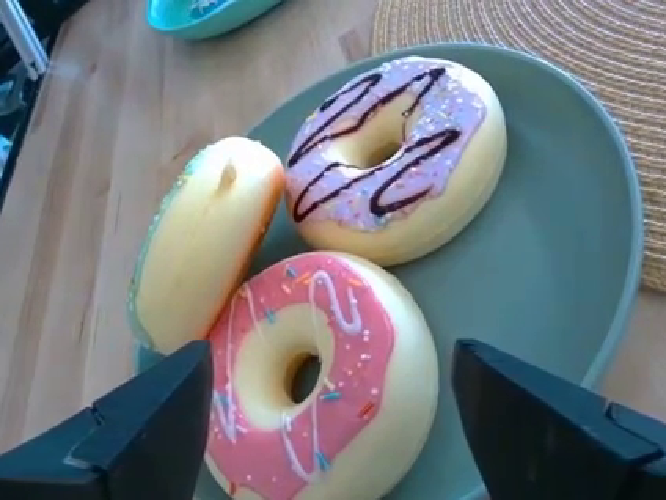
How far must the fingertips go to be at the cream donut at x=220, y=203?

Around 73 millimeters

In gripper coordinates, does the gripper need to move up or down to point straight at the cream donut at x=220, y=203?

Up

